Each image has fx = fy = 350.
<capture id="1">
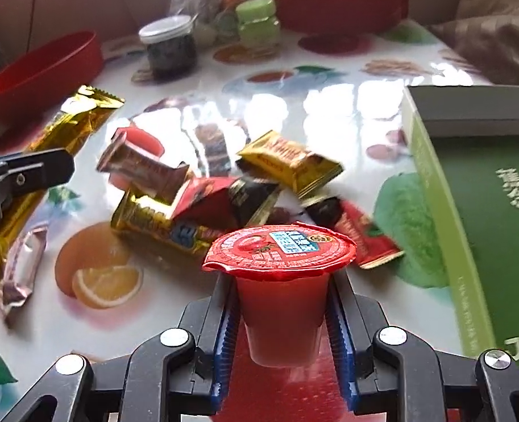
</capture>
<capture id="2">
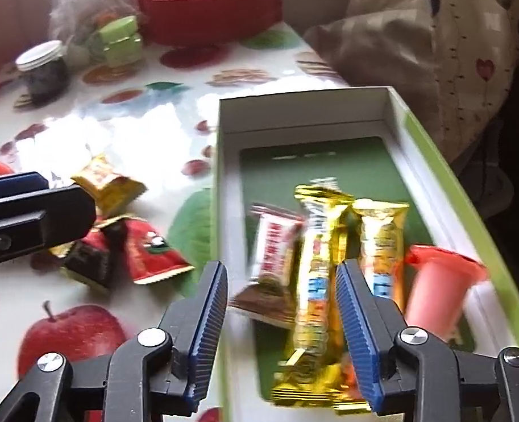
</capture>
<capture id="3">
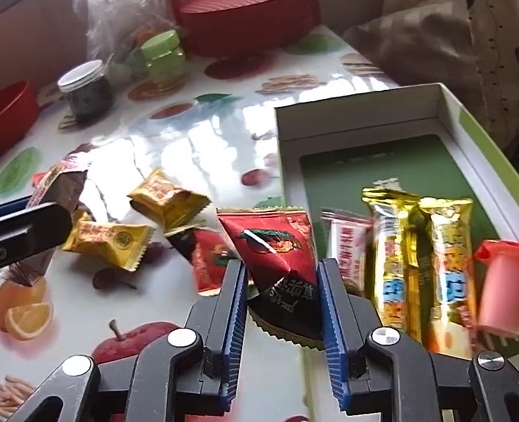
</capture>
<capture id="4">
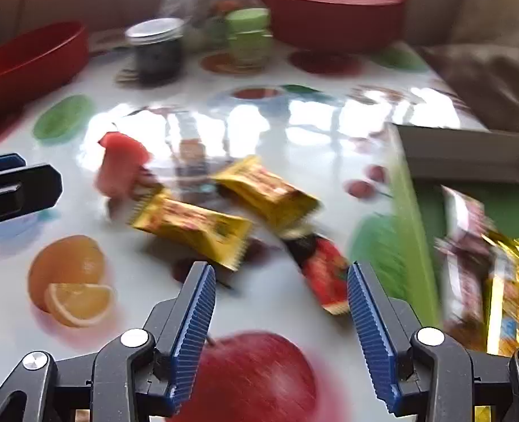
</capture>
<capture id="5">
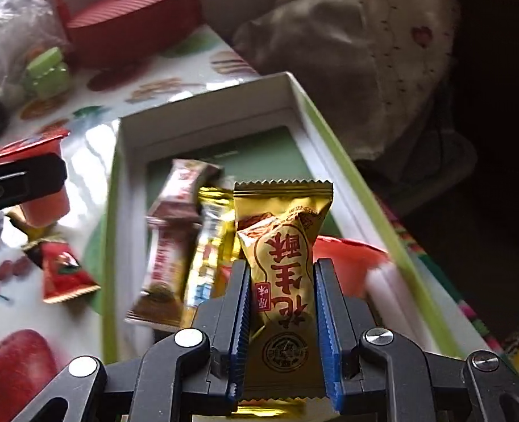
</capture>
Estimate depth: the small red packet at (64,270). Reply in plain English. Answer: The photo places the small red packet at (64,270) at a depth of 20.1 centimeters.
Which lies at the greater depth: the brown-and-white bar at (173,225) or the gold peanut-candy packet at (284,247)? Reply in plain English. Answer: Checking the brown-and-white bar at (173,225) against the gold peanut-candy packet at (284,247), the farther from the camera turns out to be the brown-and-white bar.
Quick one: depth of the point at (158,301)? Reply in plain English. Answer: The z-distance from the camera to the point at (158,301) is 17.4 centimeters.
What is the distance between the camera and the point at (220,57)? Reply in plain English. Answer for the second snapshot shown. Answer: Along the camera's viewing axis, the point at (220,57) is 41.3 centimeters out.
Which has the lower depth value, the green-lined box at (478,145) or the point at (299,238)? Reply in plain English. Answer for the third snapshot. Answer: Weighing the green-lined box at (478,145) against the point at (299,238) for camera distance, the nearer is the point at (299,238).
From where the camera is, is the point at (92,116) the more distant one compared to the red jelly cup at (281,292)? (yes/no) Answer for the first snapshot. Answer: yes
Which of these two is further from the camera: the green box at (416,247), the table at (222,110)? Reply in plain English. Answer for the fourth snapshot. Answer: Measured from the camera, the farther of the green box at (416,247) and the table at (222,110) is the table.
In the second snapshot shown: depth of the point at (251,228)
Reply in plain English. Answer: The z-distance from the camera to the point at (251,228) is 22.7 centimeters.
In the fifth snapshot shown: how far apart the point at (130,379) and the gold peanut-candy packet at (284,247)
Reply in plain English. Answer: The segment joining the point at (130,379) and the gold peanut-candy packet at (284,247) has a length of 6.5 centimeters.
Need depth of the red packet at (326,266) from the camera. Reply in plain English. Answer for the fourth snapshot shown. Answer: From where the picture was taken, the red packet at (326,266) is about 19.5 centimeters away.
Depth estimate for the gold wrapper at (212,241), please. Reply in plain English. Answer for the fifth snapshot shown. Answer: Along the camera's viewing axis, the gold wrapper at (212,241) is 18.6 centimeters out.
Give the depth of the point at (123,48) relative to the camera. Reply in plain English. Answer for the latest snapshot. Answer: The z-distance from the camera to the point at (123,48) is 42.8 centimeters.
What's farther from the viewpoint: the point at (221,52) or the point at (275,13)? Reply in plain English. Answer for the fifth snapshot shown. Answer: Of the point at (221,52) and the point at (275,13), the one with the larger depth is the point at (275,13).
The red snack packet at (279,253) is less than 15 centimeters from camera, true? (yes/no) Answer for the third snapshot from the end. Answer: yes
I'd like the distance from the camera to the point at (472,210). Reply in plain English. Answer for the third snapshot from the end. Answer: The point at (472,210) is at a depth of 20.4 centimeters.
